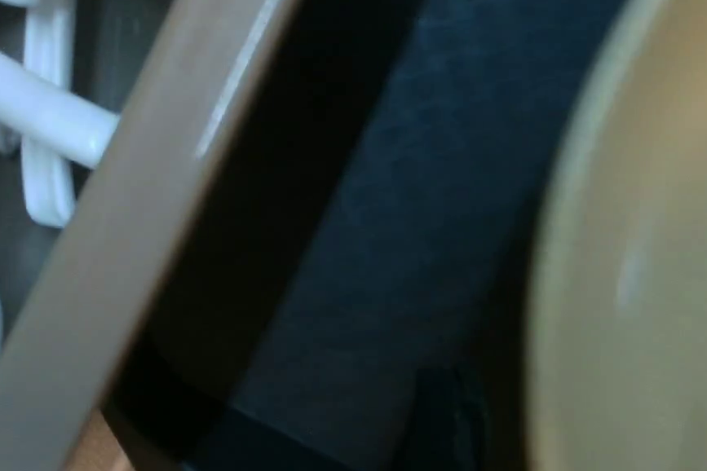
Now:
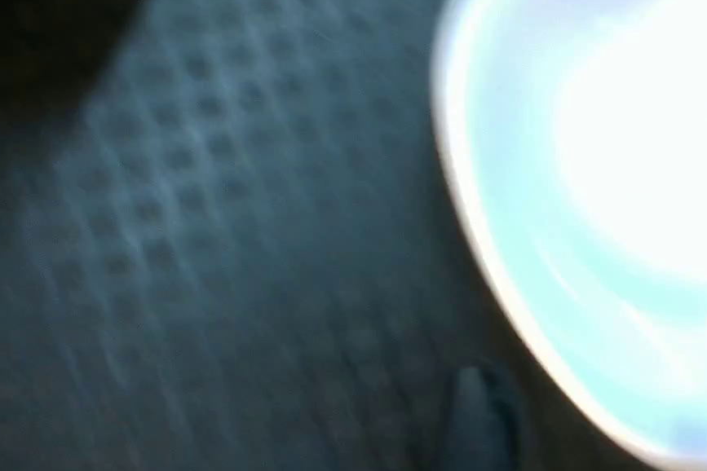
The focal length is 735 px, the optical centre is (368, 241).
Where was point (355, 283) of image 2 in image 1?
out of view
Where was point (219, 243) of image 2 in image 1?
out of view
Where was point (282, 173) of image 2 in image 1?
out of view
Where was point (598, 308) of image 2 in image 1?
out of view
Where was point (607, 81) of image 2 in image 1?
out of view
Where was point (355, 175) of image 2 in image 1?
out of view
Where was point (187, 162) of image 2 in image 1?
out of view
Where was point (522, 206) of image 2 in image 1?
out of view
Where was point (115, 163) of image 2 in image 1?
out of view
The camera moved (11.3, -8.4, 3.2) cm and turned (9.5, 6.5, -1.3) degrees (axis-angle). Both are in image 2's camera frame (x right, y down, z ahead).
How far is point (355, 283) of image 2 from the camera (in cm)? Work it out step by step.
Same point in image 1: out of view, so can't triangulate
Depth by eye ≈ 18.0 cm
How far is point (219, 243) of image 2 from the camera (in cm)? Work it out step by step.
Same point in image 1: out of view, so can't triangulate
Depth by eye ≈ 17.7 cm
